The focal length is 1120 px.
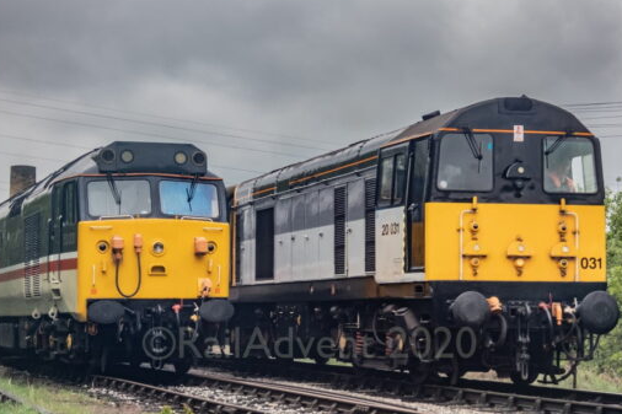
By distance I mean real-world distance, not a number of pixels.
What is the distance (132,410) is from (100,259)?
3382mm

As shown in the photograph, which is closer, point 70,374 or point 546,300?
point 546,300

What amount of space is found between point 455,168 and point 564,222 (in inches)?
72.0

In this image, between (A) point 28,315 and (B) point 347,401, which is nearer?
(B) point 347,401

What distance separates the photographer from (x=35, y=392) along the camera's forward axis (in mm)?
16899

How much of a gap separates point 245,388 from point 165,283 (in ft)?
7.18

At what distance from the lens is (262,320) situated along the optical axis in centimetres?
2415

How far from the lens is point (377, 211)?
17.7 meters

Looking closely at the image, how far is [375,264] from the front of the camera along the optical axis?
17.8 metres

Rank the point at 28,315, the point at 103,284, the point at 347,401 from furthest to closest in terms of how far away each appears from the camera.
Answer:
the point at 28,315 > the point at 103,284 > the point at 347,401

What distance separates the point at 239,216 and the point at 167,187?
22.7 feet

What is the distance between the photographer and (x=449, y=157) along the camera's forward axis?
16155 millimetres

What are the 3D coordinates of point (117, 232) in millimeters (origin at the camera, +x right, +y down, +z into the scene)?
(-3117, 416, 17980)

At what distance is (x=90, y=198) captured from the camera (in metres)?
18.1

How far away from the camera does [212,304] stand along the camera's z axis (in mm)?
18212

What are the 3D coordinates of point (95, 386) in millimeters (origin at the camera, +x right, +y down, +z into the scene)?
(-3694, 3073, 19098)

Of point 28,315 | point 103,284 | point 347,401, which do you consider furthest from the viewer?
point 28,315

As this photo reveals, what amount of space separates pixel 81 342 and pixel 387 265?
536 centimetres

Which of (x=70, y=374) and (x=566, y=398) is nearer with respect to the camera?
(x=566, y=398)

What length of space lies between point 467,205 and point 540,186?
122 centimetres

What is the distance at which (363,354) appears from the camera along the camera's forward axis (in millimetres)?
18459

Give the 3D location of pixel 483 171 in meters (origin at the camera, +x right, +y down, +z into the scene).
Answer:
(2.52, -0.52, 16.28)

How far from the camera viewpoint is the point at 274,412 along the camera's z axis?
14587mm
